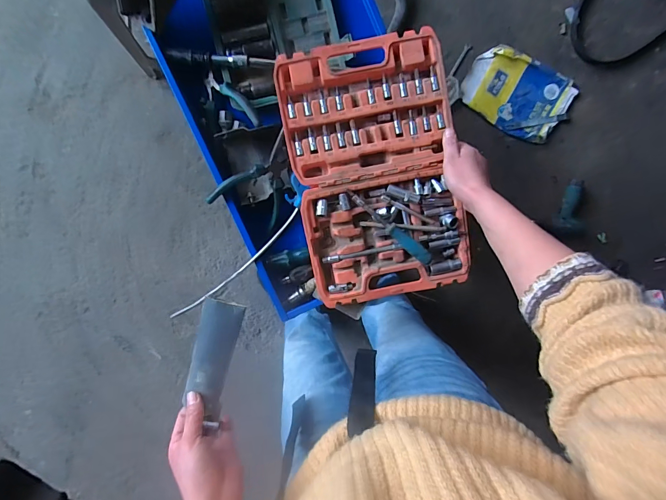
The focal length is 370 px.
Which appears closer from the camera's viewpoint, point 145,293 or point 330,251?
point 330,251

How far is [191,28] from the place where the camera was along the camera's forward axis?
58.4 cm

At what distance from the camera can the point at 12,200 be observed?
1.254 m

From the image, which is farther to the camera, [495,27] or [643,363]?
[495,27]

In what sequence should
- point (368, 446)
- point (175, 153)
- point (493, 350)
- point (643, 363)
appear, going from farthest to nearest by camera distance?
point (175, 153), point (493, 350), point (368, 446), point (643, 363)

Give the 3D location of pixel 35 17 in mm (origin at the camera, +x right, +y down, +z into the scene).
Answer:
(-981, -767, 1205)

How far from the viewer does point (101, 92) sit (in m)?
1.209

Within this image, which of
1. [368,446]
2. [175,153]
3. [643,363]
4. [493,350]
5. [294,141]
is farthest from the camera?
[175,153]

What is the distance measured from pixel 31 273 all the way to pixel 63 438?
610 mm

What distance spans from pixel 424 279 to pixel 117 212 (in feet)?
3.721

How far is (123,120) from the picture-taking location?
4.016 feet

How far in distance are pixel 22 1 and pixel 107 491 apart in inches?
68.25

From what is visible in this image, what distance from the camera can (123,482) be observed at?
1.372 meters

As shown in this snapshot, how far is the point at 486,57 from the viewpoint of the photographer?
3.833 ft

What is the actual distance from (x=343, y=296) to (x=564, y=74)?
1.105 metres

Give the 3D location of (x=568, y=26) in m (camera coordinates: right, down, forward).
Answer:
(0.724, -0.688, 1.127)

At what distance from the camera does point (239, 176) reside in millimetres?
582

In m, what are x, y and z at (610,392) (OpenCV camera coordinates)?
(0.192, 0.099, 0.253)

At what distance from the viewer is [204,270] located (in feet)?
4.243

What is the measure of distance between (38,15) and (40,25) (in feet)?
0.113

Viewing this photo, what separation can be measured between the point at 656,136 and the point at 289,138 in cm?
132.4

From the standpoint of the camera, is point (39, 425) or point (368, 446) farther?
point (39, 425)

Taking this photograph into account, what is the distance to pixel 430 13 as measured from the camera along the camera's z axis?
3.749ft
